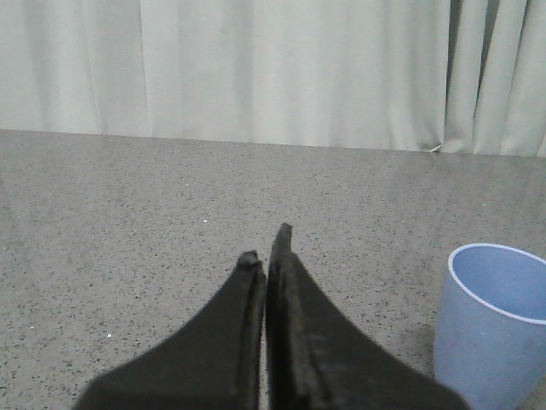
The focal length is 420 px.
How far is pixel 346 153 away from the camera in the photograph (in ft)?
2.41

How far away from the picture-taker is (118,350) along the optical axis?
33.3 cm

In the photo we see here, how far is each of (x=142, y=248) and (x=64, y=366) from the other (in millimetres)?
155

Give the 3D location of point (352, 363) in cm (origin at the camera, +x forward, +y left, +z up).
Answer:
(6.4, -1.2, -2.7)

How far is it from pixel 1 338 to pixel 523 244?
0.54m

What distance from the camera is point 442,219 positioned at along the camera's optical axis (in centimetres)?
54.6

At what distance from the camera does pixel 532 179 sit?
2.200 feet

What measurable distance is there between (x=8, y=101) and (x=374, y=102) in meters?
0.64

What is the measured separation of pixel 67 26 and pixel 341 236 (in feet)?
1.81

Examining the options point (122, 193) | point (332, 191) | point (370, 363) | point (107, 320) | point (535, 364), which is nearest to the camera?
point (370, 363)

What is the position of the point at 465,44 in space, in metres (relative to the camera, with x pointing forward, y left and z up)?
(0.675, -0.307, 0.226)

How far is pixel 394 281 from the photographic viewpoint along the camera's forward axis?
425mm

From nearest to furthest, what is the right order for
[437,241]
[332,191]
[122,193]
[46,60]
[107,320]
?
[107,320] < [437,241] < [122,193] < [332,191] < [46,60]

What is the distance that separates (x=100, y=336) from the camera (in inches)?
13.58

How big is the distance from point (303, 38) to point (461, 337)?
54.6cm

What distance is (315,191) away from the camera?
59.7cm

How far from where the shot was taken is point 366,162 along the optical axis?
70.3 cm

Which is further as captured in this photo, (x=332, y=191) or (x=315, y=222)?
(x=332, y=191)

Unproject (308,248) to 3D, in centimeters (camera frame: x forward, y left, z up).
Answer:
(46.8, -3.9, -7.0)

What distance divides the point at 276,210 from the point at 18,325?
0.988ft

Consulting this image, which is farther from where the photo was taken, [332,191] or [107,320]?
[332,191]

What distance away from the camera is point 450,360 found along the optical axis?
0.28 meters

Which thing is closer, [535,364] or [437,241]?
[535,364]
